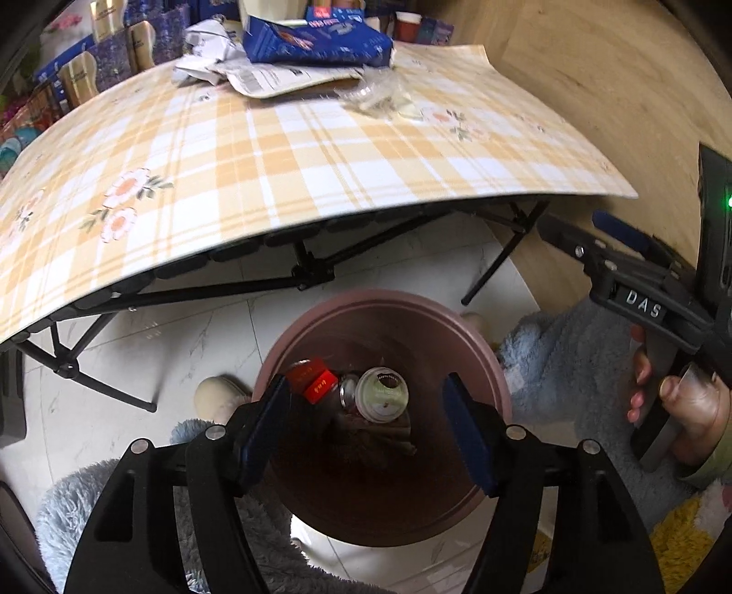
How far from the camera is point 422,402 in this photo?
1.364 ft

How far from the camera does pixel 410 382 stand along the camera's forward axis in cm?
43.3

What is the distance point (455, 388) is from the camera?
0.101 m

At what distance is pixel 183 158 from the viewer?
0.469 feet

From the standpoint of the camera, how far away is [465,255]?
79.5cm

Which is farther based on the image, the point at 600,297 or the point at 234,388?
the point at 234,388

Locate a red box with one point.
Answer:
(306,380)

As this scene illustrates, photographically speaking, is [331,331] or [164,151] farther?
[331,331]

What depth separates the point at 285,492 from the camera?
19.3 centimetres

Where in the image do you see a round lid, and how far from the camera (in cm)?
(381, 396), 41.2 cm

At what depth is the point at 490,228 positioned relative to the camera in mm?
872

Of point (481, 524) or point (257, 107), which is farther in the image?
point (481, 524)

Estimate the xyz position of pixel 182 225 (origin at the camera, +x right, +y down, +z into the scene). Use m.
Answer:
(-0.092, -0.040, 0.118)

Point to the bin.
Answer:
(485, 347)

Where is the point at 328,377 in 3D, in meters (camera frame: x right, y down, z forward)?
(-0.054, 0.113, 0.419)

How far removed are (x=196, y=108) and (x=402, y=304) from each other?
29.6cm

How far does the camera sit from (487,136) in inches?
8.59

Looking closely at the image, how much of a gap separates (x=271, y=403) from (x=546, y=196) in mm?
254

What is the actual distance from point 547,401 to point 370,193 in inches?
12.86

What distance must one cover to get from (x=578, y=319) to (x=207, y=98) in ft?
1.544
